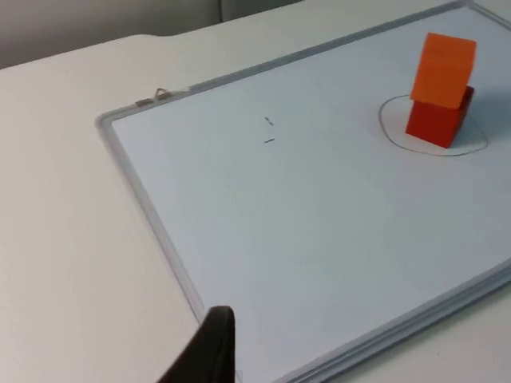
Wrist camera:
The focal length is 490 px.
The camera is thirty-eight centimetres above the tabletop.
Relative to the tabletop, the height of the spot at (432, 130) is three centimetres.
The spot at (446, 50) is eleven centimetres above the tabletop.
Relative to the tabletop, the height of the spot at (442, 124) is four centimetres.
